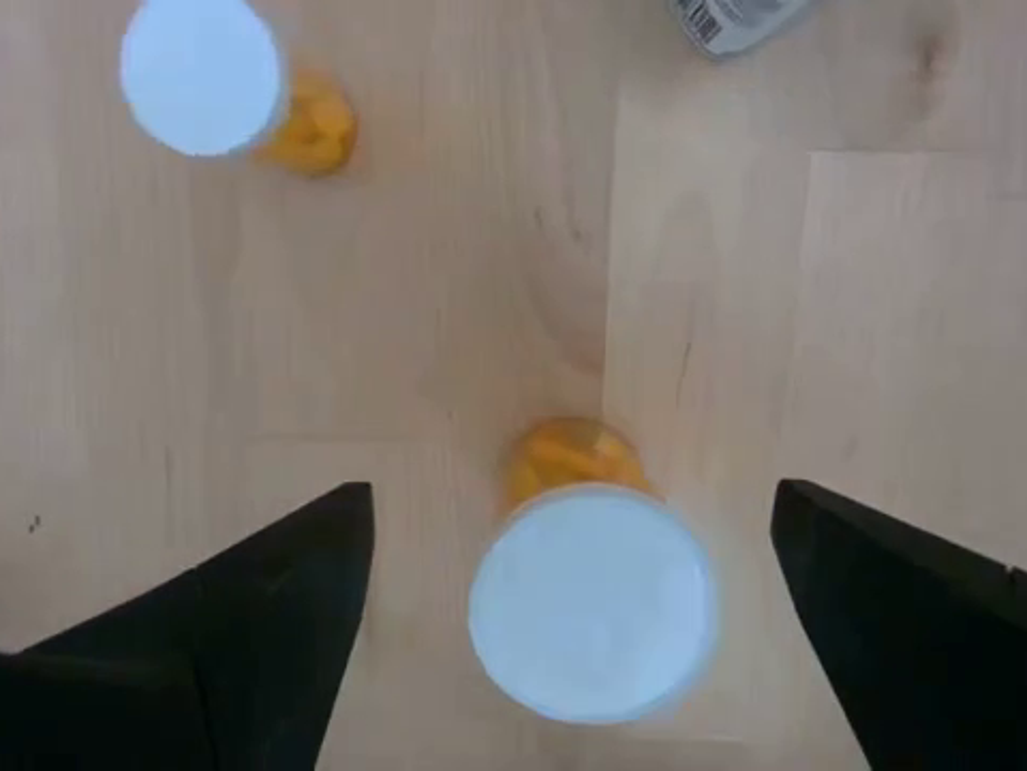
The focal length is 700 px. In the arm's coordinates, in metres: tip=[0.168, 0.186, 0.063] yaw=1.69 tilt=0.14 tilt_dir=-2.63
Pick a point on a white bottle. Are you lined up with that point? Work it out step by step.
White bottle: at (724, 39)
Spot straight below the gripper: (569, 497)
Error right in the image ≈ 0.034 m
Error up in the image ≈ 0.083 m
Image right, in the arm's axes = (cos(yaw), sin(yaw)) = (cos(1.69), sin(1.69)) = (-0.119, 0.993)
Image up, in the arm's axes = (-sin(yaw), cos(yaw)) = (-0.993, -0.119)
Move = error right · image right + error up · image up = 0.034 · (-0.119, 0.993) + 0.083 · (-0.993, -0.119) = (-0.086, 0.024) m
Goal = tip + move = (0.168, 0.186) + (-0.086, 0.024) = (0.082, 0.210) m
Distance to move = √((-0.086)² + 0.024²) = 0.089 m
Lined up (within 0.02 m)? 0.089 ≥ 0.02, so no
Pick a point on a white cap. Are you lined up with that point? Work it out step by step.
White cap: at (595, 585)
Spot straight below the gripper: (569, 497)
Error right in the image ≈ 0.004 m
Error up in the image ≈ -0.015 m
Image right, in the arm's axes = (cos(yaw), sin(yaw)) = (cos(1.69), sin(1.69)) = (-0.119, 0.993)
Image up, in the arm's axes = (-sin(yaw), cos(yaw)) = (-0.993, -0.119)
Move = error right · image right + error up · image up = 0.004 · (-0.119, 0.993) + (-0.015) · (-0.993, -0.119) = (0.014, 0.006) m
Goal = tip + move = (0.168, 0.186) + (0.014, 0.006) = (0.182, 0.192) m
Distance to move = √(0.014² + 0.006²) = 0.015 m
Lined up (within 0.02 m)? 0.015 < 0.02, so yes
